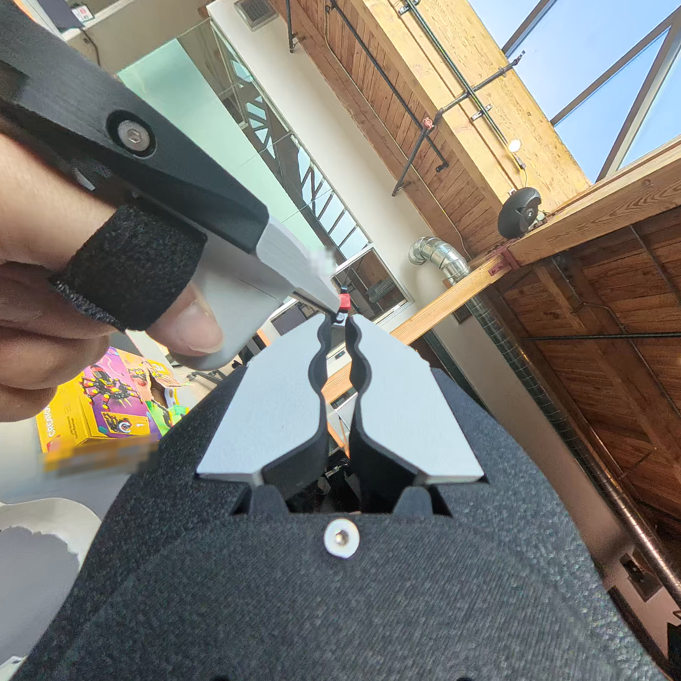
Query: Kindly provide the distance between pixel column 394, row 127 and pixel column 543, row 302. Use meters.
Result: 2.96 m
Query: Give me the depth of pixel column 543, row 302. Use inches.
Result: 135 in
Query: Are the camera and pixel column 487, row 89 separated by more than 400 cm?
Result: nope
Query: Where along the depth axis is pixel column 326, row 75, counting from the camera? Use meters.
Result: 3.93 m
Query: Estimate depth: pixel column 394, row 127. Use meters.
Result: 3.81 m
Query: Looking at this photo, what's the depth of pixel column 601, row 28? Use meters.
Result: 2.40 m
